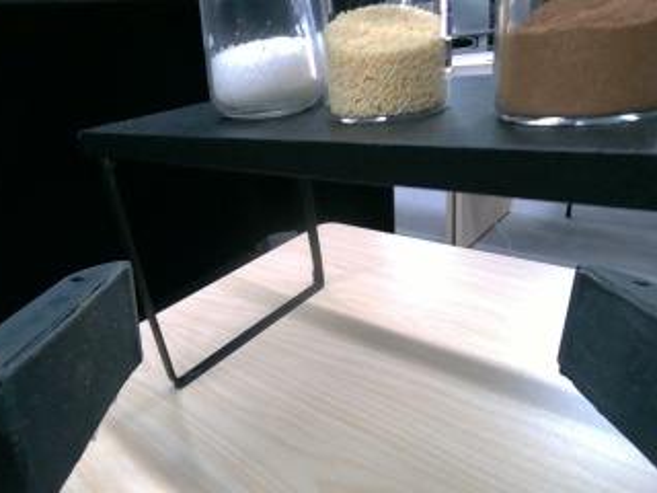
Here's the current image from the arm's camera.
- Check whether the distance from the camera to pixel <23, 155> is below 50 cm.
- no
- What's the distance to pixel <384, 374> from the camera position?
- 36.9 cm
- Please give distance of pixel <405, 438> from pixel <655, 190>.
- 24.4 cm
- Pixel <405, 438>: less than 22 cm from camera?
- no
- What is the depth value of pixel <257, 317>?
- 46.5 cm
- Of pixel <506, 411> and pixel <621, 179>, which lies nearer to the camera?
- pixel <621, 179>
